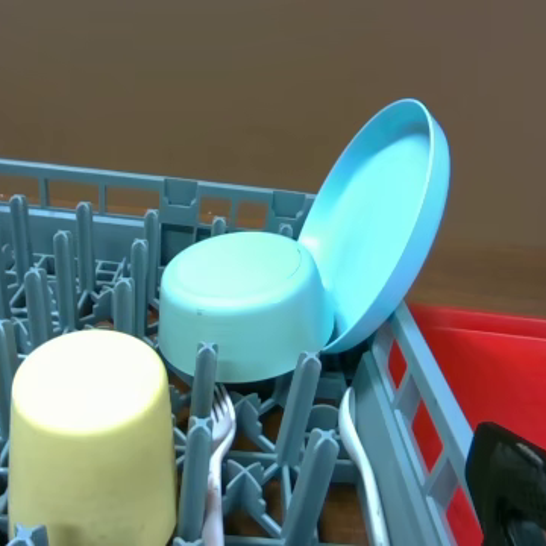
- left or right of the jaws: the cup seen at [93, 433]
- The answer is left.
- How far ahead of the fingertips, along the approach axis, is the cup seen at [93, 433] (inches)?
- 2.1in or so.
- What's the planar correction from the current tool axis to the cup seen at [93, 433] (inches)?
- Go 1.8in left and 1.9in down.
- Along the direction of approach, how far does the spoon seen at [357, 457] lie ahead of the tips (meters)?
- 0.125m forward.
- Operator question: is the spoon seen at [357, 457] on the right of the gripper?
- Yes
